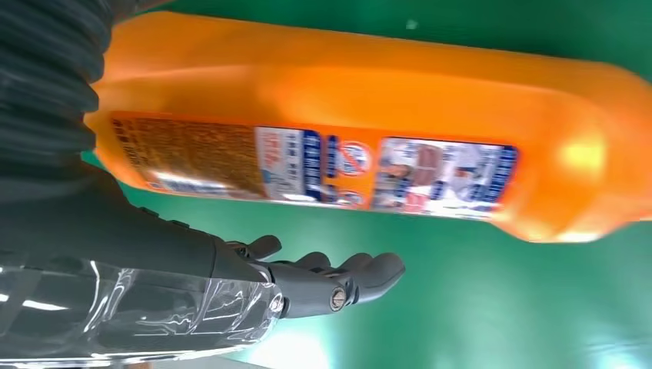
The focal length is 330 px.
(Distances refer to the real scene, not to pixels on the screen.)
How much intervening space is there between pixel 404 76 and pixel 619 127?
80mm

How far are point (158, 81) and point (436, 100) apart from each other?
108mm

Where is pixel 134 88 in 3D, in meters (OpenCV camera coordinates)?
(-0.077, -0.041, 0.132)

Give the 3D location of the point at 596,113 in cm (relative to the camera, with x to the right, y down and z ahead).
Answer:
(9.9, -2.7, 11.9)

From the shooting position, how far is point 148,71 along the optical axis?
0.131 metres

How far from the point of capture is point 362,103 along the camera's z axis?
124 mm

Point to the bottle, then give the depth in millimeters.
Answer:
[370, 115], 126 millimeters

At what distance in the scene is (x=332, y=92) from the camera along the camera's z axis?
124 mm

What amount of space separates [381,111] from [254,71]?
5.1cm

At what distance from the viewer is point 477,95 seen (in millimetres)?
122

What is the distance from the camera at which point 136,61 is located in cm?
13.2

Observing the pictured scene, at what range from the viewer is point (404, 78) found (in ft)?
0.399

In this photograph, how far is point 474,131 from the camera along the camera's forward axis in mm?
126

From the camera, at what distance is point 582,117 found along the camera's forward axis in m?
0.120
